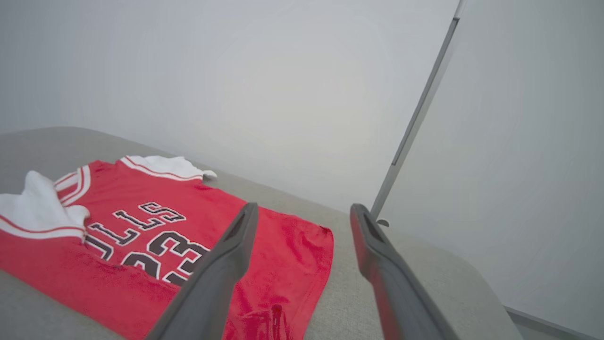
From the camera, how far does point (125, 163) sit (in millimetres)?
429

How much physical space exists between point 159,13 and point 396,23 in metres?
0.629

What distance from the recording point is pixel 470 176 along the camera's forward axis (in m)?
0.616

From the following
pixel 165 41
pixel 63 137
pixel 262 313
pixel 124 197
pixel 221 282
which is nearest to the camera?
pixel 221 282

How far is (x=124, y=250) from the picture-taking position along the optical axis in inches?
10.62

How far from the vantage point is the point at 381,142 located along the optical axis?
62.0 centimetres

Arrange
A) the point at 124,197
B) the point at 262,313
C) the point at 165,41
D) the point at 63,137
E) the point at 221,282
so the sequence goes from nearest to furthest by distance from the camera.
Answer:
the point at 221,282
the point at 262,313
the point at 124,197
the point at 63,137
the point at 165,41

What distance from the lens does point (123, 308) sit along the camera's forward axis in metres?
0.215

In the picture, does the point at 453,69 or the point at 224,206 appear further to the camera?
the point at 453,69

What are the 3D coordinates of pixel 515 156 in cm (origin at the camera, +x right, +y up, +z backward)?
(54.8, 4.0, -57.0)

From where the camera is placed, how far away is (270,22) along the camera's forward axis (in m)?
0.578

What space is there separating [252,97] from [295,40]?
0.189 meters

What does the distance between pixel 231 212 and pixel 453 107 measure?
57.3cm

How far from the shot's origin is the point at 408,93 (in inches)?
22.12

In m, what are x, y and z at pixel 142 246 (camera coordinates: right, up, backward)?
(-0.193, -0.092, -0.282)

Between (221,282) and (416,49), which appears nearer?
(221,282)

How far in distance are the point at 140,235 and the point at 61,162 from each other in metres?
0.257

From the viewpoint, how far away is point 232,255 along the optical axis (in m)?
0.080

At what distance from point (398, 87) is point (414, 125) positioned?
0.341 feet

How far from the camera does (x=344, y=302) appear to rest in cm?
29.8

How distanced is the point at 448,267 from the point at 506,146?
0.357 metres

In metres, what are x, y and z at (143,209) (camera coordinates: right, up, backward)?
(-0.231, -0.057, -0.338)

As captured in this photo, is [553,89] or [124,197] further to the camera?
[553,89]
